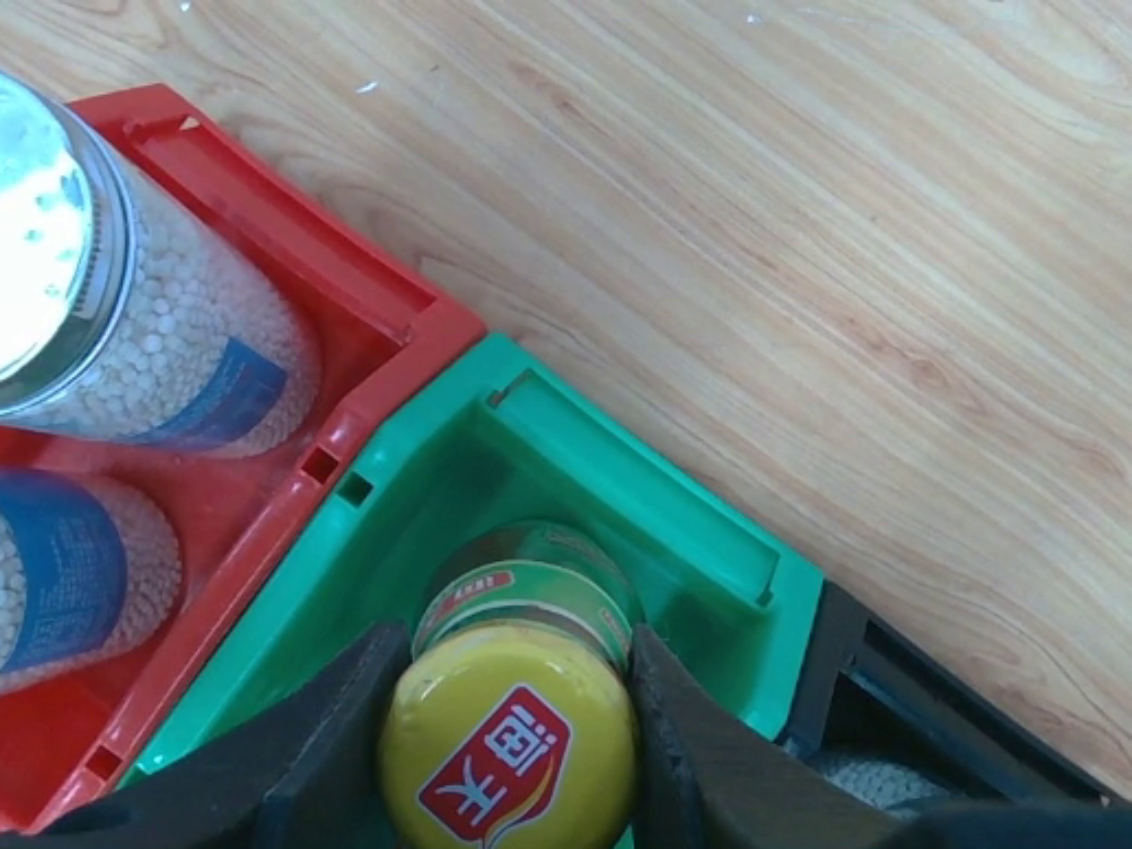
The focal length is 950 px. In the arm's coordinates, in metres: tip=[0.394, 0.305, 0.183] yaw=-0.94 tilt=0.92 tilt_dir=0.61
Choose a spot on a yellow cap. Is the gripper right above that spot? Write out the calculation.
Yellow cap: pixel (510, 722)
Spot straight below the gripper: (513, 643)
Error right in the image ≈ 0.001 m
Error up in the image ≈ -0.006 m
Image right, in the arm's axes = (cos(yaw), sin(yaw)) = (cos(-0.94), sin(-0.94)) = (0.590, -0.808)
Image up, in the arm's axes = (-sin(yaw), cos(yaw)) = (0.808, 0.590)
Move = error right × image right + error up × image up = 0.001 × (0.590, -0.808) + (-0.006) × (0.808, 0.590) = (-0.004, -0.004) m
Goal = tip + move = (0.394, 0.305) + (-0.004, -0.004) = (0.390, 0.301) m
Distance to move = √((-0.004)² + (-0.004)²) = 0.006 m
Lined up (within 0.02 m)? 0.006 < 0.02, so yes
